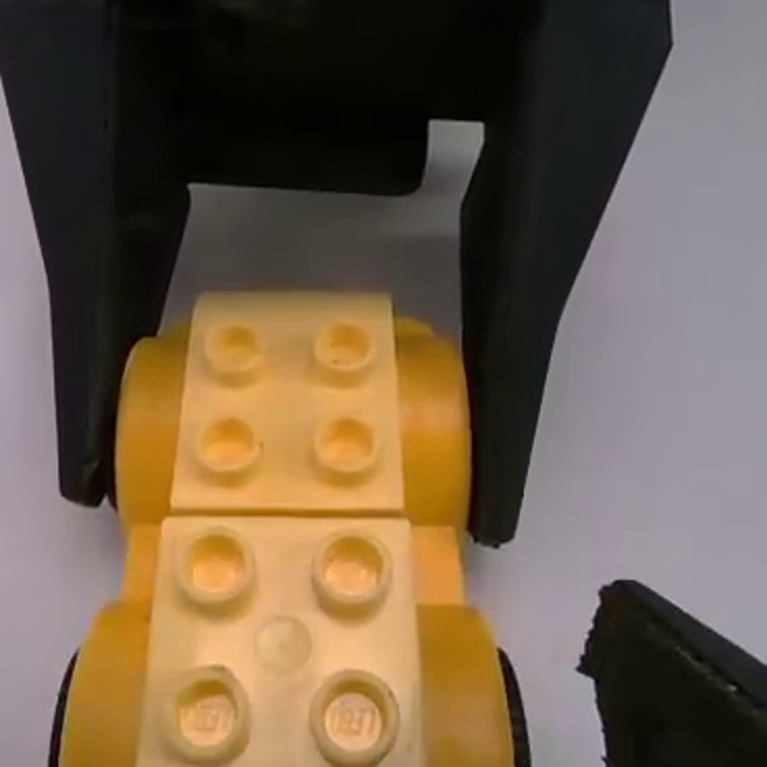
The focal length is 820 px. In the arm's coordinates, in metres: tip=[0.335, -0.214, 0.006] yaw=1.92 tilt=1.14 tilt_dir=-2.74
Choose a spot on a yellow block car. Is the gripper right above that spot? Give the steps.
Yellow block car: pixel (279, 641)
Going straight down, the gripper lands at: (281, 638)
Offset right in the picture: about 0.000 m
Offset up in the picture: about 0.000 m
Picture right, in the arm's axes = (cos(yaw), sin(yaw)) = (cos(1.92), sin(1.92)) = (-0.342, 0.940)
Picture up, in the arm's axes = (-sin(yaw), cos(yaw)) = (-0.940, -0.342)
Move = offset right * picture right + offset up * picture up = 0.000 * (-0.342, 0.940) + 0.000 * (-0.940, -0.342) = (0.000, 0.000) m
New position = tip + move = (0.335, -0.214) + (0.000, 0.000) = (0.335, -0.214) m
Length of the move = sqrt(0.000^2 + 0.000^2) = 0.000 m
Lined up (within 0.02 m)? 0.000 < 0.02, so yes
